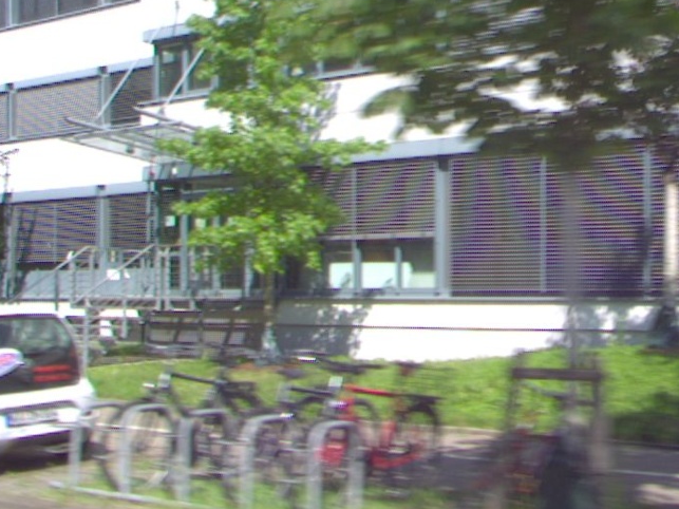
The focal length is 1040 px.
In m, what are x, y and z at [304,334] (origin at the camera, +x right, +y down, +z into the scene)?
(-0.64, 1.59, 21.79)

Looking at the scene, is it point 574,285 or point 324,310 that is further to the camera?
point 324,310

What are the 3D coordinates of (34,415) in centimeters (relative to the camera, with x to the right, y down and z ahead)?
(-234, 122, 866)

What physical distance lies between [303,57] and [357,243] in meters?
14.2

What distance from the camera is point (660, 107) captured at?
6574 mm

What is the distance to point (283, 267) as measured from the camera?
725 inches

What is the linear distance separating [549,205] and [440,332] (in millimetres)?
3160

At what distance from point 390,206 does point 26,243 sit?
46.0 feet

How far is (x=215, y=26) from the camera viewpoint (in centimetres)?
739

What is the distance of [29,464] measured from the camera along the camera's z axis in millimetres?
10077

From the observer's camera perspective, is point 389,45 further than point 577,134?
Yes

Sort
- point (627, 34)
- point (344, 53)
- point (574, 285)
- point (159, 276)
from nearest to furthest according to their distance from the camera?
point (627, 34) < point (344, 53) < point (574, 285) < point (159, 276)

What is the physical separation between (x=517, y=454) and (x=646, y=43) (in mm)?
2557

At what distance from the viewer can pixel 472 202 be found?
754 inches

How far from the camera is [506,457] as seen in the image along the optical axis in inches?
255

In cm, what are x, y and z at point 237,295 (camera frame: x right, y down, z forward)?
(-212, 85, 2320)

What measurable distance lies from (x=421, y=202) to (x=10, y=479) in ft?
40.0

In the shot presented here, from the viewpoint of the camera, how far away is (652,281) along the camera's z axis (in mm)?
16741

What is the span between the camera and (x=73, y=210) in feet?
98.2

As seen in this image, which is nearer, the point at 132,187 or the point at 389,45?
the point at 389,45

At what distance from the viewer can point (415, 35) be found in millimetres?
6335

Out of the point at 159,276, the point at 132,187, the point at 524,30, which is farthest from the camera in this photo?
the point at 132,187

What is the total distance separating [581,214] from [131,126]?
39.0 ft
